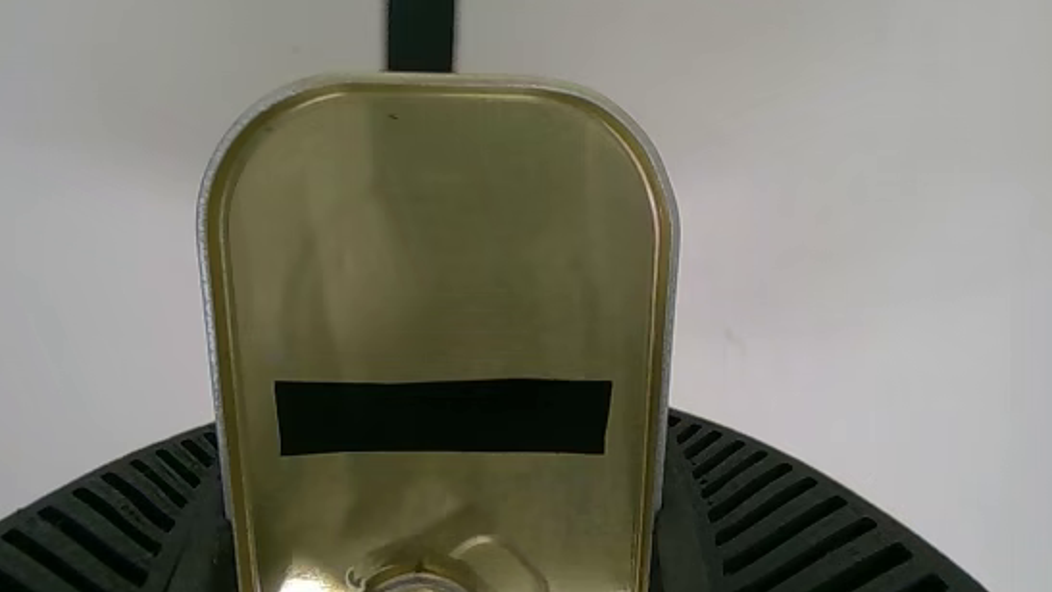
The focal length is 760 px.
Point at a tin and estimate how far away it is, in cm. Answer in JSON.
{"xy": [443, 248], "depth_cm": 8.6}
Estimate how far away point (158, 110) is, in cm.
20.7
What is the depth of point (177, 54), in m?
0.204
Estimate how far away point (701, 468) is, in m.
0.101
